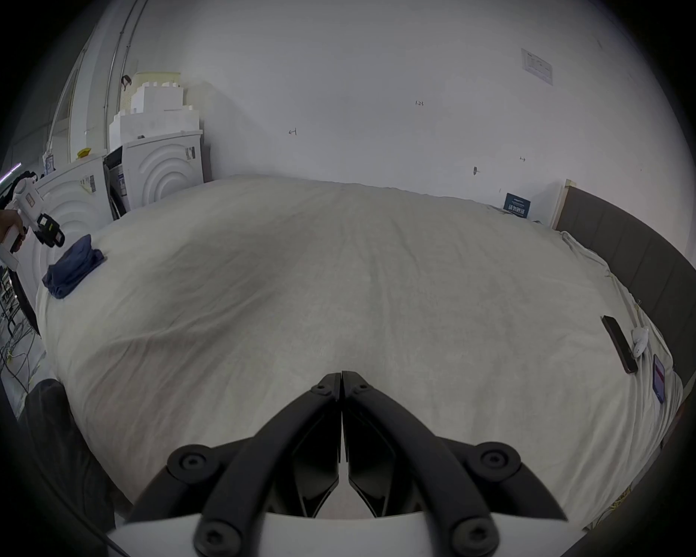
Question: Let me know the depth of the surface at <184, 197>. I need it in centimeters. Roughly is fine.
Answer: 67 cm

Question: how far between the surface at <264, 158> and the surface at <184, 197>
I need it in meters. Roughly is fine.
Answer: 0.57 m

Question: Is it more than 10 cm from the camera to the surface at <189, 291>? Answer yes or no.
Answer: yes

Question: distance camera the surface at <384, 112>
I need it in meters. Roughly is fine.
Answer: 0.84 m

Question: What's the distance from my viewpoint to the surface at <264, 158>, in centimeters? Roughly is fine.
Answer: 107 cm

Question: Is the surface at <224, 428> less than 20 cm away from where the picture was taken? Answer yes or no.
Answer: yes

